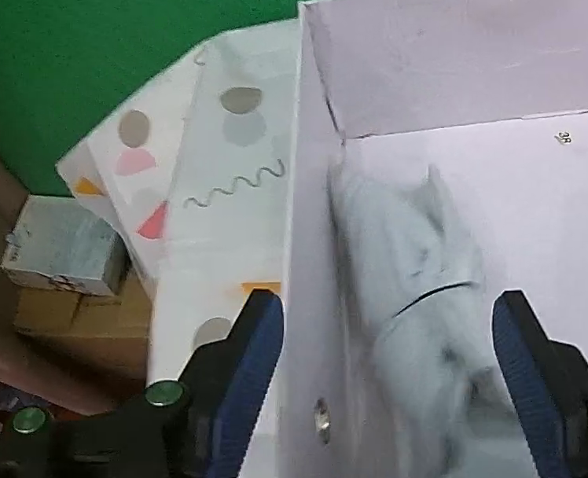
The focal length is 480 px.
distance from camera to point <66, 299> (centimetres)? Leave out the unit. 59.9
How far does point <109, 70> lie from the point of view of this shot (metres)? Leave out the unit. 0.465
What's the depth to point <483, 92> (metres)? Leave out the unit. 0.260
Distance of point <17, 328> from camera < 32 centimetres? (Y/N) N
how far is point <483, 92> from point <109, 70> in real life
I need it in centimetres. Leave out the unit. 38.3
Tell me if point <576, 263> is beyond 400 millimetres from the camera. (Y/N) N
